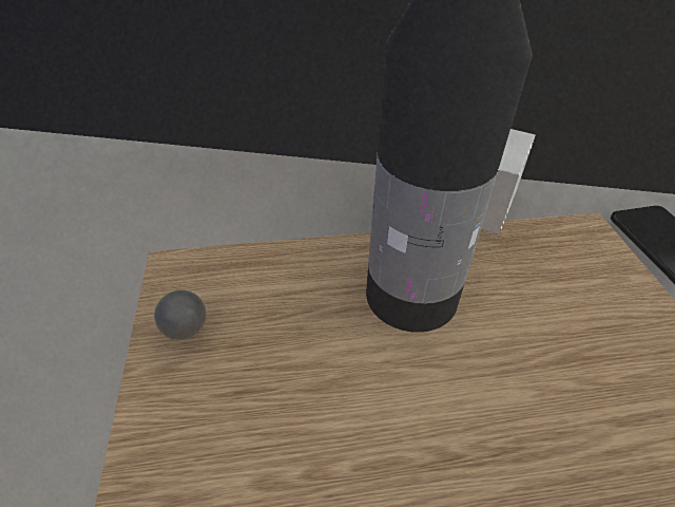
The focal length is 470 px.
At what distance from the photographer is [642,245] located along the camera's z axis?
49.5cm

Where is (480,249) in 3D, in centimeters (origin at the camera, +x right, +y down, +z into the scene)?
(15.2, -0.4, 49.5)

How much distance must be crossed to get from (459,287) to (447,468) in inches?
5.55

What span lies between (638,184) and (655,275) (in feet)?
1.643

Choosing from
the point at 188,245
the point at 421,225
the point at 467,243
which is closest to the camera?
the point at 421,225

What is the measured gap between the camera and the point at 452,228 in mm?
334

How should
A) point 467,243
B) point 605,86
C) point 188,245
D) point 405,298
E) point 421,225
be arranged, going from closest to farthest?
point 421,225 < point 467,243 < point 405,298 < point 188,245 < point 605,86

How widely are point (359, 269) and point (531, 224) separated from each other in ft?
0.687

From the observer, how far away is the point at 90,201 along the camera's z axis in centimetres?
54.9

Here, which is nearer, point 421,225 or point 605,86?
point 421,225

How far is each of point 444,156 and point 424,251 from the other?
8.2cm

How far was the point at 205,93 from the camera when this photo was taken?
0.895 metres

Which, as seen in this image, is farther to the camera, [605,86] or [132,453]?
[605,86]

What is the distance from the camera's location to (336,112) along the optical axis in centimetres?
87.9

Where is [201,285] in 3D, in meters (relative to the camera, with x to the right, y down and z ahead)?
(-0.132, 0.031, 0.454)

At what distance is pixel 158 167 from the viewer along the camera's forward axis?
60.1 cm

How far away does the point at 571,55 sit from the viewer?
0.747 metres

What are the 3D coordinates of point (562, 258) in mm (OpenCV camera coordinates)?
(235, 5, 488)

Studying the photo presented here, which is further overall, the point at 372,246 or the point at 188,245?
the point at 188,245

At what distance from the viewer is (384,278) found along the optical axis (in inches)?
15.33

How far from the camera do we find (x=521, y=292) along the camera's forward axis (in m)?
0.453

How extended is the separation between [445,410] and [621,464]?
4.99 inches

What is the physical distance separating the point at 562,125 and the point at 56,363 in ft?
2.733
